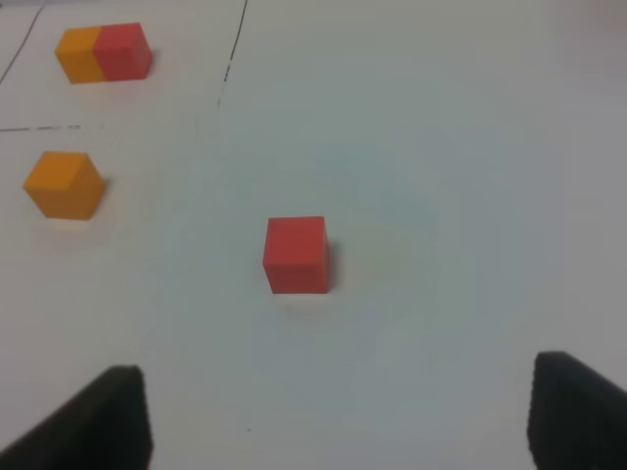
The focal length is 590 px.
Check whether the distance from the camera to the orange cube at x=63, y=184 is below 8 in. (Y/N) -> N.
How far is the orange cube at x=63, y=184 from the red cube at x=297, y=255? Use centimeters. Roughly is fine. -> ~21 cm.
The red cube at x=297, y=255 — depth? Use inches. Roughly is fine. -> ~16 in.
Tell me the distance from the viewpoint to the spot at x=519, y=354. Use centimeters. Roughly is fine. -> ~37 cm.
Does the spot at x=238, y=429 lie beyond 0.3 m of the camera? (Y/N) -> Y.
